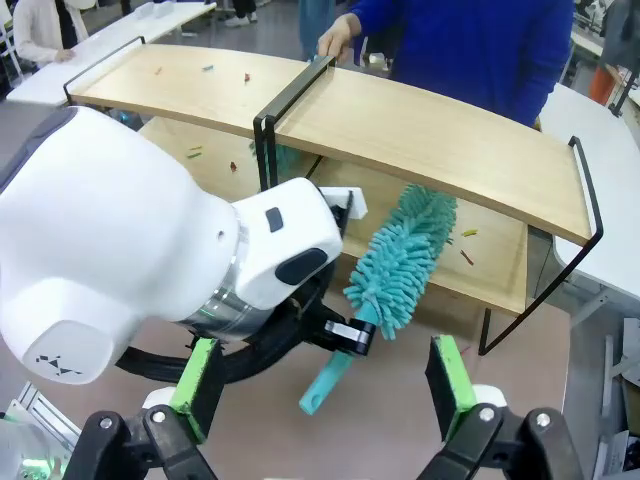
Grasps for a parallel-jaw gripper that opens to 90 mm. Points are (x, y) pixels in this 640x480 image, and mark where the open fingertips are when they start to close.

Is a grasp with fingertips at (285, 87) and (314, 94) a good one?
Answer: Yes

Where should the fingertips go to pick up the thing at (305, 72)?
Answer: [[279, 84], [314, 105]]

